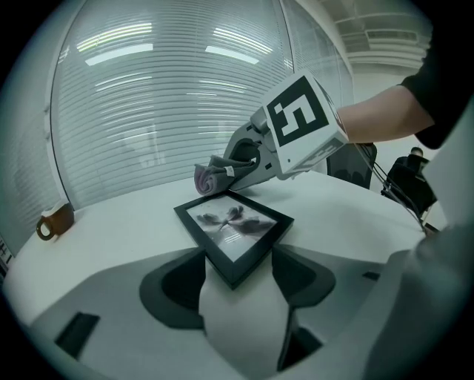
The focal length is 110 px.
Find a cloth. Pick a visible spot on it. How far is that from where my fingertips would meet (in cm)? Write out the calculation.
Where the fingertips would meet: pixel (244, 240), depth ≈ 11.0 cm
Cloth: pixel (212, 179), depth ≈ 17.2 cm
Ahead = object depth - fingertip depth = 17.2 - 11.0 = 6.2 cm
Right of the fingertips ≈ -4.6 cm
Down from the fingertips ≈ -6.9 cm
Distance = √(ahead² + right² + down²) = √(6.2² + (-4.6)² + (-6.9)²) = 10.4 cm
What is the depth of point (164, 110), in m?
0.273
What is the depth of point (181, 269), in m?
0.064
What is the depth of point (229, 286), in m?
0.080
